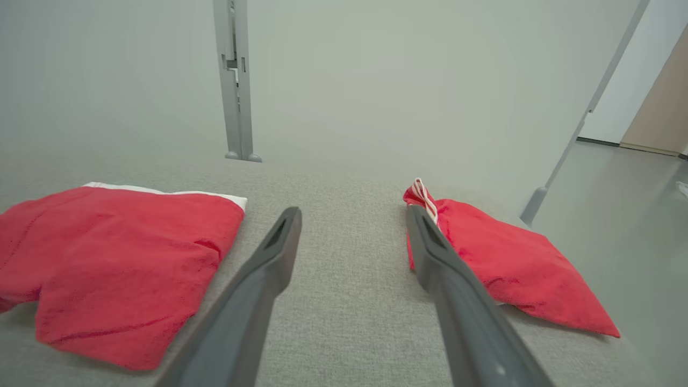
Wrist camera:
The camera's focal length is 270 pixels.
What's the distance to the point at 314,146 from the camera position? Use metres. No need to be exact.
0.80 m.
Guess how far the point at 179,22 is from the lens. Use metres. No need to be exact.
0.63 m.
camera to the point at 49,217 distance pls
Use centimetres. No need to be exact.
19 cm.
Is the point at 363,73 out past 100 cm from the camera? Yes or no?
No.
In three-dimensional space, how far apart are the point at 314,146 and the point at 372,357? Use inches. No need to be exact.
26 in.
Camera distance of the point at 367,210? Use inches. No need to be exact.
14 in.
